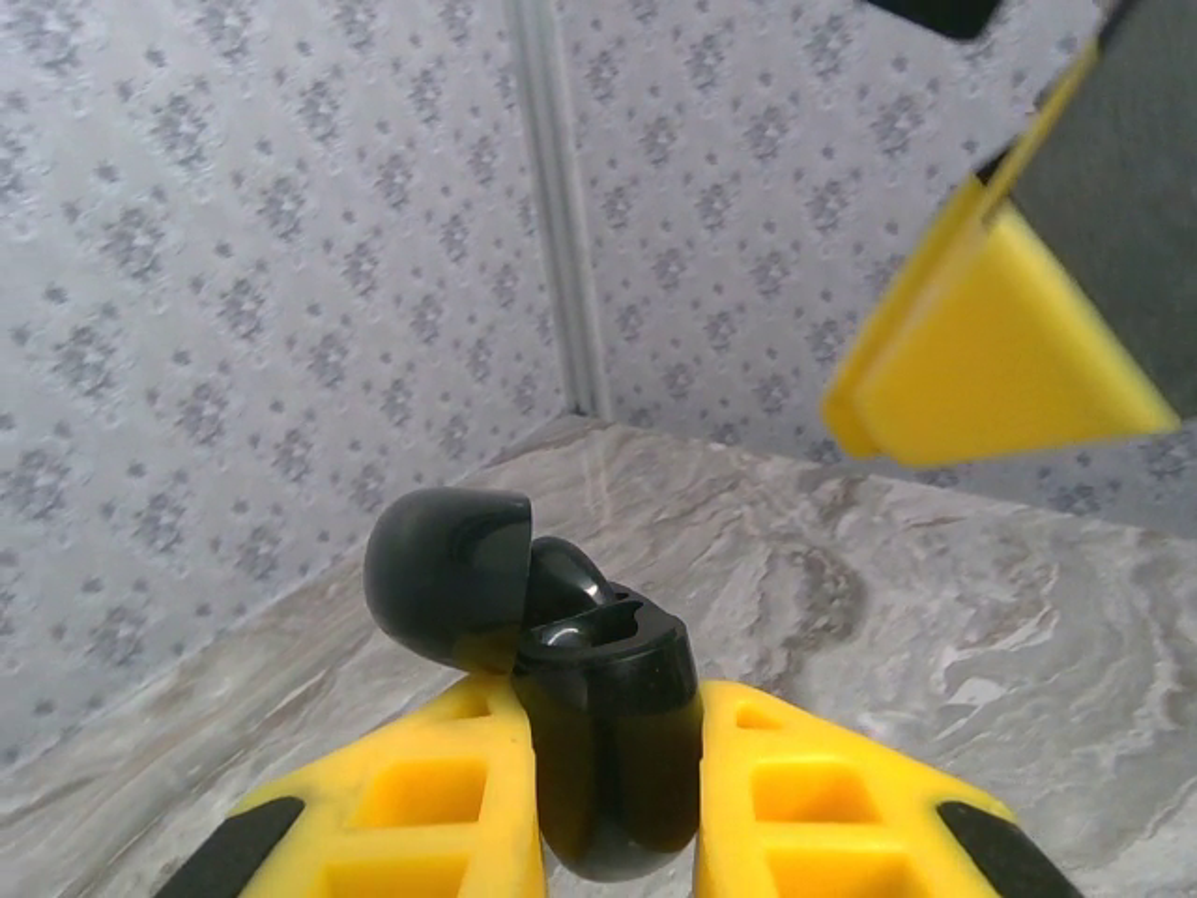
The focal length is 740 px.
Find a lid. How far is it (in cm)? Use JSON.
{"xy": [446, 571], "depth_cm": 7.7}
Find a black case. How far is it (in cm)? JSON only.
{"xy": [595, 646], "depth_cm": 8.0}
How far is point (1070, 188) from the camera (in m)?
0.092
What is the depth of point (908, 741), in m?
0.416
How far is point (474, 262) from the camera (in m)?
0.760
